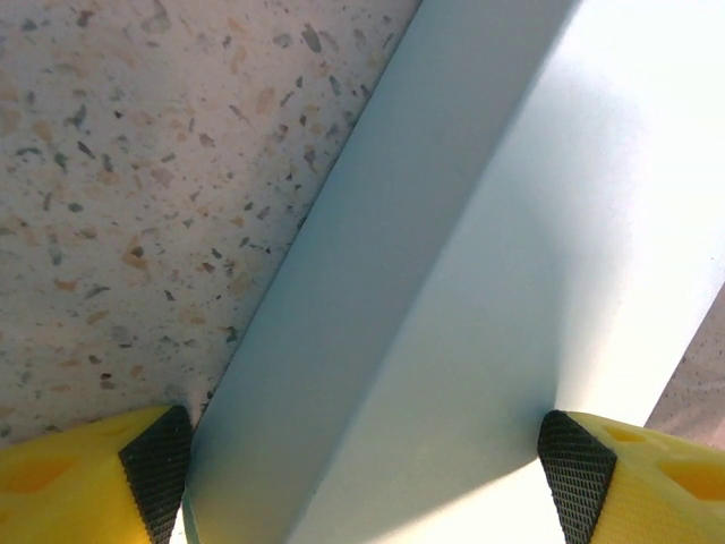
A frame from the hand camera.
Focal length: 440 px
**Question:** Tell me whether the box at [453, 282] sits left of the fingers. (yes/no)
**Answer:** No

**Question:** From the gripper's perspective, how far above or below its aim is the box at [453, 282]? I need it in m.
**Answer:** 0.040 m up

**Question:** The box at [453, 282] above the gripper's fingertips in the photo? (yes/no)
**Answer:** Yes

